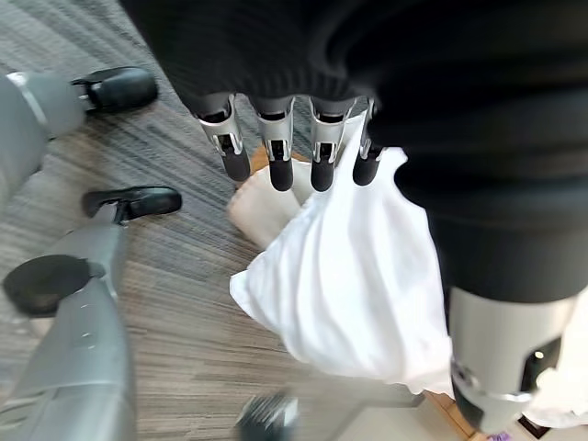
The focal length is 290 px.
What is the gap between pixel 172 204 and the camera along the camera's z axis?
2.035ft

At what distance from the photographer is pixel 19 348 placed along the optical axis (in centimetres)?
65.8

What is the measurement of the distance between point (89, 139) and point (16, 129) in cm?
31.8

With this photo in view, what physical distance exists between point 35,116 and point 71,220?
347mm

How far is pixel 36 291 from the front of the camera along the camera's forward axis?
0.301m

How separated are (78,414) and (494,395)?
0.848 feet

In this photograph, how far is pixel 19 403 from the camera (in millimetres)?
206

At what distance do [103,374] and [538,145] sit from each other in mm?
303

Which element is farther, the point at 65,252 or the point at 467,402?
the point at 65,252

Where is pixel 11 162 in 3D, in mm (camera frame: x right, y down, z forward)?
(-250, -66, 248)

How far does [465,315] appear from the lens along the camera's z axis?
3.37 inches

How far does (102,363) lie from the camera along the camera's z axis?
0.244m

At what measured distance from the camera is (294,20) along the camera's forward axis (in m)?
0.058

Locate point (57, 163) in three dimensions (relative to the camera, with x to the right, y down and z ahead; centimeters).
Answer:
(-45.0, -13.8, 53.4)

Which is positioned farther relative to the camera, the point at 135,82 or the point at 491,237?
the point at 135,82

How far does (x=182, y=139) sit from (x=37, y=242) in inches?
13.99

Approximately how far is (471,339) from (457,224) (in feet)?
0.137

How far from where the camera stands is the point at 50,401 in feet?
0.681

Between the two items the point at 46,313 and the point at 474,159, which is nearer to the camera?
the point at 474,159

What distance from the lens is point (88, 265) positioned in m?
0.338

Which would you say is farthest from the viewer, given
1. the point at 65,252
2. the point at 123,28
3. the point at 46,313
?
the point at 123,28

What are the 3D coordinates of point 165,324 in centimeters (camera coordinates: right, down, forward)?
(-35.9, 23.1, 77.3)

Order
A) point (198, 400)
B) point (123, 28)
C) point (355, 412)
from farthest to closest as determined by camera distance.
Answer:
point (355, 412) → point (198, 400) → point (123, 28)
